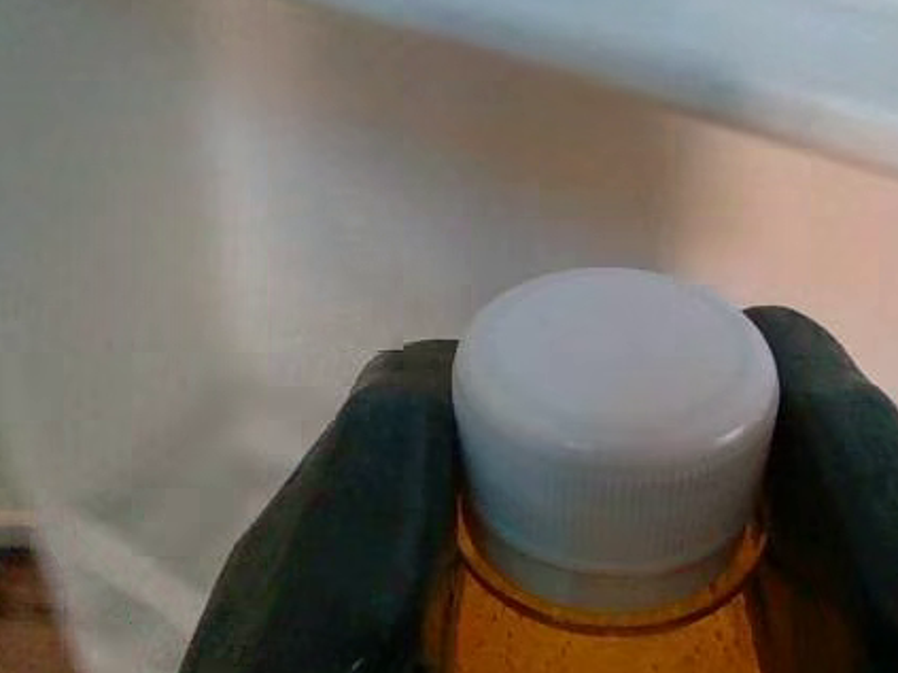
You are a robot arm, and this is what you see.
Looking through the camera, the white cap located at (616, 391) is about 7.1 cm away.
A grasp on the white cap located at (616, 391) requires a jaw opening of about 2.5 cm.
